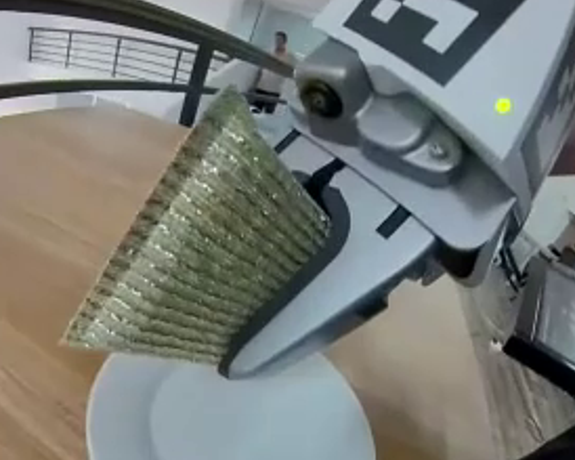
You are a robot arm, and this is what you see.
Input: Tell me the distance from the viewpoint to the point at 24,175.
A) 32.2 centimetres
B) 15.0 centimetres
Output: A)
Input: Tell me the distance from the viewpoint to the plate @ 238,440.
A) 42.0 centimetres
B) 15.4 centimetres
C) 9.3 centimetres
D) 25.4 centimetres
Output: B)
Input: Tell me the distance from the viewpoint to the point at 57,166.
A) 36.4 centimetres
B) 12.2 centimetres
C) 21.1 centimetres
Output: A)
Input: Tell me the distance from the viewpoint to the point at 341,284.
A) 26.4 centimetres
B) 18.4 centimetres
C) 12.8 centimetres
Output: C)
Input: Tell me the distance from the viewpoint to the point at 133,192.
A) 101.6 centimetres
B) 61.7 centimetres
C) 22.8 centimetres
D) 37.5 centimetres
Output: D)
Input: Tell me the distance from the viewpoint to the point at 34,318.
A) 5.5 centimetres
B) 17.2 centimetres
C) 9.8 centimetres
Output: B)
